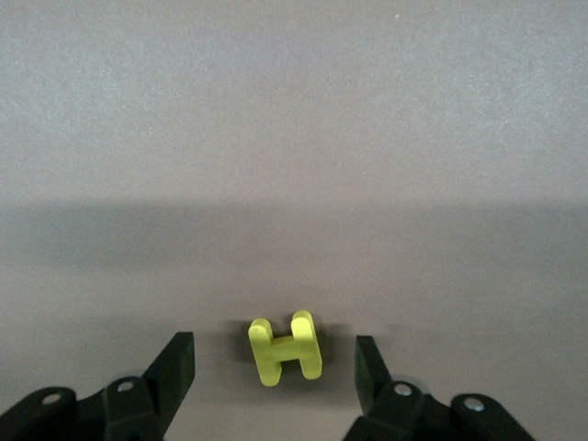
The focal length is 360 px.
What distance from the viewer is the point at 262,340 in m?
0.16

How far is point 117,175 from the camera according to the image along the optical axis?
160 millimetres

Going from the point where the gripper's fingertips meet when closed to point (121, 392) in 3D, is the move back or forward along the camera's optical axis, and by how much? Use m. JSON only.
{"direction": "back", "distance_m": 0.053}

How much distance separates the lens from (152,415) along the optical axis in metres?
0.10

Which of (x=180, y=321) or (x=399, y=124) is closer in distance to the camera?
(x=399, y=124)

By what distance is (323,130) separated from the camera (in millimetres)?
151

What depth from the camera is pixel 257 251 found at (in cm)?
16.3

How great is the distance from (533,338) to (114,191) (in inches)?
8.02

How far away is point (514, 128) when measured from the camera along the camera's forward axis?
14.6 cm

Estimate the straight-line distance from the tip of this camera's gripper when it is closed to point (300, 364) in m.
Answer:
0.01

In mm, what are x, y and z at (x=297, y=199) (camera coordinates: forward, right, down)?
(157, 0, -11)

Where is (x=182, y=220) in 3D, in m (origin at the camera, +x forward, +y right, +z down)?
(0.162, -0.052, -0.002)

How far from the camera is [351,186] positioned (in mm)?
155

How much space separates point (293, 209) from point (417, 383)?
0.10m

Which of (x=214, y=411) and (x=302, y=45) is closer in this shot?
(x=302, y=45)

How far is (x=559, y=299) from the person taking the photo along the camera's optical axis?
15.8 cm

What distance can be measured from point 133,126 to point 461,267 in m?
0.16

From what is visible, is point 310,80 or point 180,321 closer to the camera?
point 310,80

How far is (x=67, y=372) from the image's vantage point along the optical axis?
18.1 cm

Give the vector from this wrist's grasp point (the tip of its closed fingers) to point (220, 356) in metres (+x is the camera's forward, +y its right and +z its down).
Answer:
(0.010, -0.027, 0.003)

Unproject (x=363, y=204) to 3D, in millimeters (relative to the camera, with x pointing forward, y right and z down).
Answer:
(156, 29, -9)

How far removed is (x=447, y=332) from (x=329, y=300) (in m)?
0.06

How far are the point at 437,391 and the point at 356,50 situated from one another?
0.524 ft

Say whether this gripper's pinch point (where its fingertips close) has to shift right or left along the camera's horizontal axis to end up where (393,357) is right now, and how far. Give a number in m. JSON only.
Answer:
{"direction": "right", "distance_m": 0.056}

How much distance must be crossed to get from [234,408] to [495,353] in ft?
0.42
